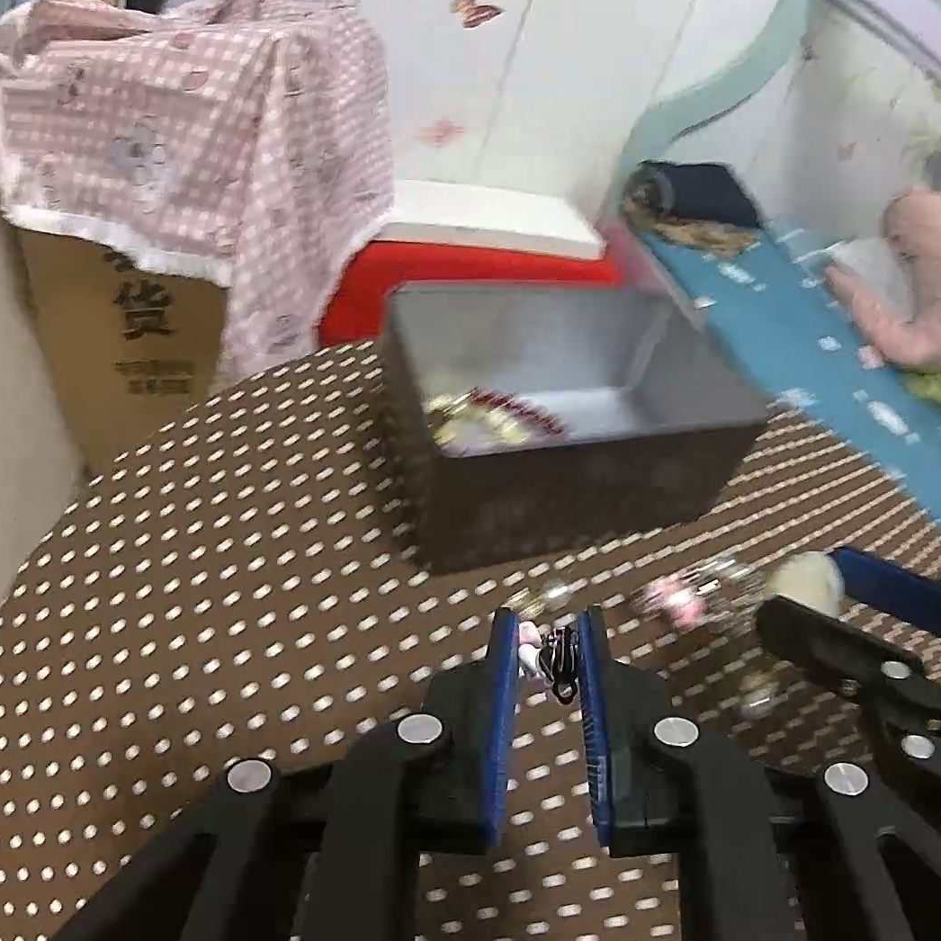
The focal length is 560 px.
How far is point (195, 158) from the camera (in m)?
0.453
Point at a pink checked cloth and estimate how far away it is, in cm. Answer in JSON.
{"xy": [212, 139], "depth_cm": 45.1}
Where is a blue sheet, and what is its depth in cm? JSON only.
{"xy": [772, 310], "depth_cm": 118.9}
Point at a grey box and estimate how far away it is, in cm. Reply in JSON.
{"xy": [662, 472], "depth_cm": 20.9}
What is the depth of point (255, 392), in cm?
23.9
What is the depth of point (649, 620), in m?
0.218
